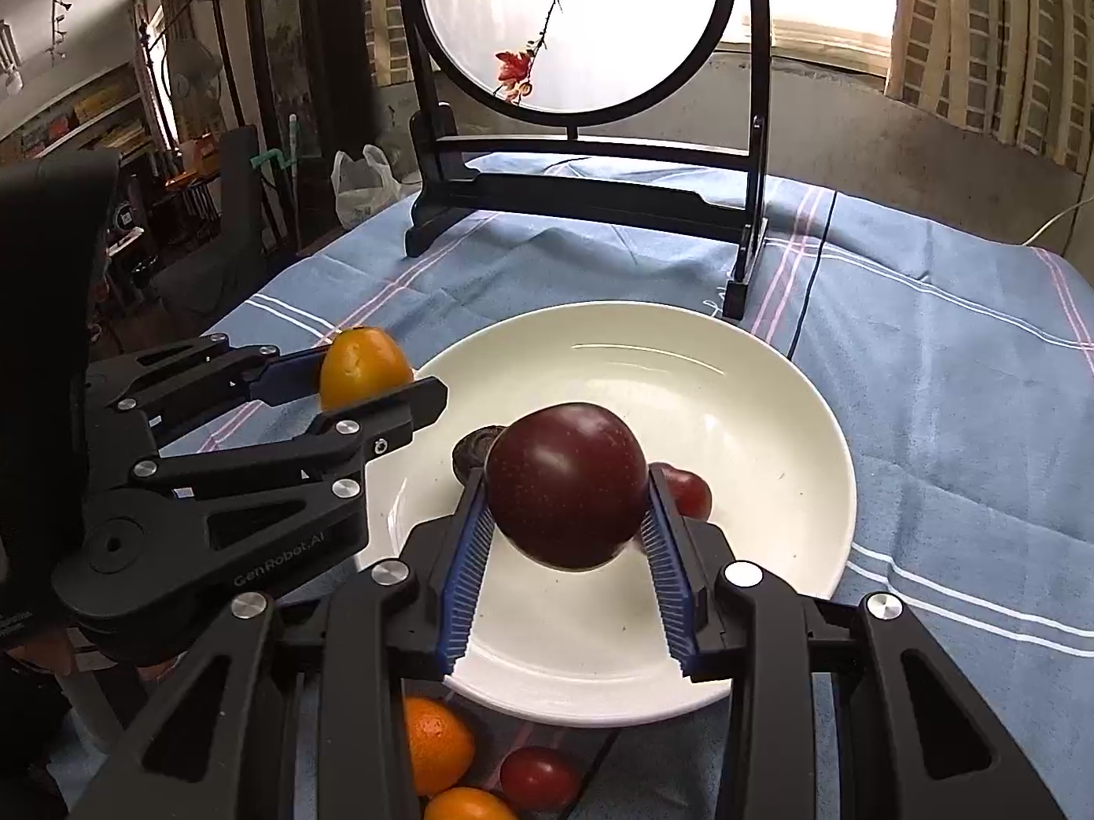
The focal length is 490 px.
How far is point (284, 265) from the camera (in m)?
1.645
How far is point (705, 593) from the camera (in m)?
0.075
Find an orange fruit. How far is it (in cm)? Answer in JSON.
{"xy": [366, 368], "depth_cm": 15.5}
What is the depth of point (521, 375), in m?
0.311
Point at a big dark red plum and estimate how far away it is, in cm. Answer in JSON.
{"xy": [566, 486], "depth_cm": 9.9}
